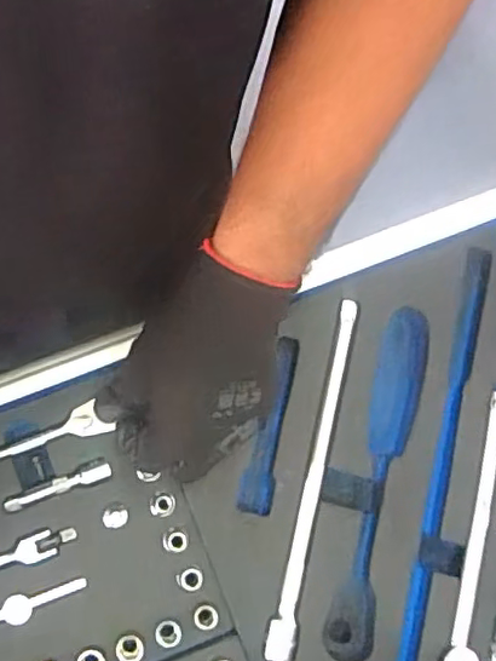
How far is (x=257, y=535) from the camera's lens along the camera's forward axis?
0.47 m

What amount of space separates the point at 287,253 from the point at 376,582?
0.24 m

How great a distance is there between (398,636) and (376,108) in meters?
0.34

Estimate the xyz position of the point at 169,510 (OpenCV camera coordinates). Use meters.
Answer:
(-0.052, 0.119, 0.445)

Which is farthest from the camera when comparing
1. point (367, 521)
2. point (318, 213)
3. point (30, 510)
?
point (367, 521)

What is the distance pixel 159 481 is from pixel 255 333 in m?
0.13

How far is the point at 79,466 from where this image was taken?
0.45 metres

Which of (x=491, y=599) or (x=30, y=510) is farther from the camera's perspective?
(x=491, y=599)

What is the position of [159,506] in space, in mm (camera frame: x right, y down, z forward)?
(-59, 117, 445)

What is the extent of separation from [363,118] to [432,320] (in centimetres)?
19.5

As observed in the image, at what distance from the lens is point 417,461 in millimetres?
495

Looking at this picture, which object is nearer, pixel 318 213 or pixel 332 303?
pixel 318 213

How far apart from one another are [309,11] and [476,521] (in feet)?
1.13

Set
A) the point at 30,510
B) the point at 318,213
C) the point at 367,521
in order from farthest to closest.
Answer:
the point at 367,521
the point at 30,510
the point at 318,213

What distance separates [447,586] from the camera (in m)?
0.48

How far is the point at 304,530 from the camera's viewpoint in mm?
472

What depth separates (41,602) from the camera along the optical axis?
0.43 metres

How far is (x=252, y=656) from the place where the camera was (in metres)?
0.45

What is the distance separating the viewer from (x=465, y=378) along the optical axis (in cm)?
51.2

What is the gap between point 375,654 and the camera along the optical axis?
0.47 m

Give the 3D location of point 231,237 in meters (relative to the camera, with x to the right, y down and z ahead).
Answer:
(-0.010, -0.048, 0.377)

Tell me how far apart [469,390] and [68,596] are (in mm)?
311
